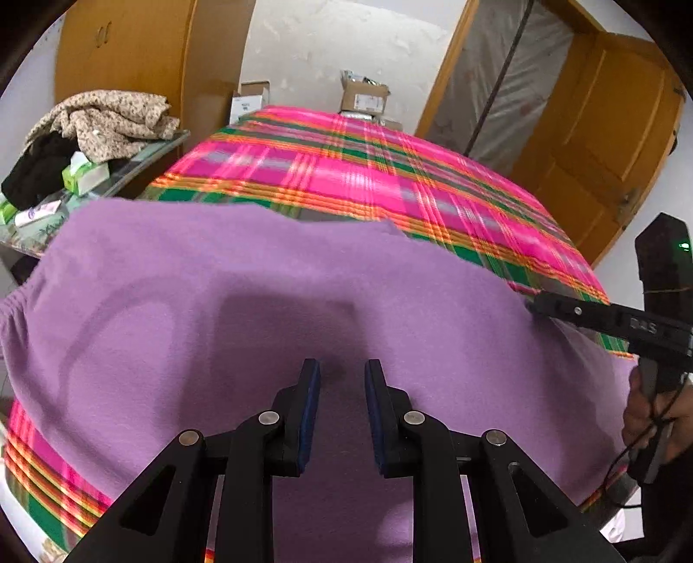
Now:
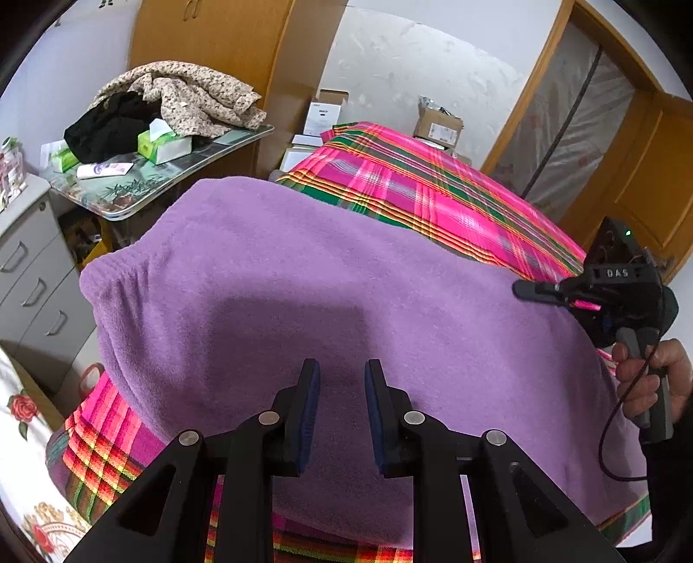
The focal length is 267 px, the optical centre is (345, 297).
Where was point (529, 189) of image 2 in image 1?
[472, 144]
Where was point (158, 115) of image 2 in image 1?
[77, 148]
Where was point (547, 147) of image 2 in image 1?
[485, 99]
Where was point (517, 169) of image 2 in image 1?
[457, 126]
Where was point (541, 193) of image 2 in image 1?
[486, 146]
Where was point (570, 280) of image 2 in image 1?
moved
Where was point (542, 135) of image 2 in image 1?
[478, 89]
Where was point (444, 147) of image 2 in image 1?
[371, 116]
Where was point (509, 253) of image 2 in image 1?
[410, 203]
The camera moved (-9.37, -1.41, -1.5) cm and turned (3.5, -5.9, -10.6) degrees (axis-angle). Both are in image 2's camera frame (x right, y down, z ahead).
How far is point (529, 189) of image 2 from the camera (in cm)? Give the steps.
Same point in image 1: (472, 144)
Lens distortion: too large to triangulate
Depth by eye ≈ 140.0 cm
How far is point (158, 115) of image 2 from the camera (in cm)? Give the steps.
Same point in image 1: (77, 148)
Lens distortion: too large to triangulate
Depth by eye ≈ 42.2 cm
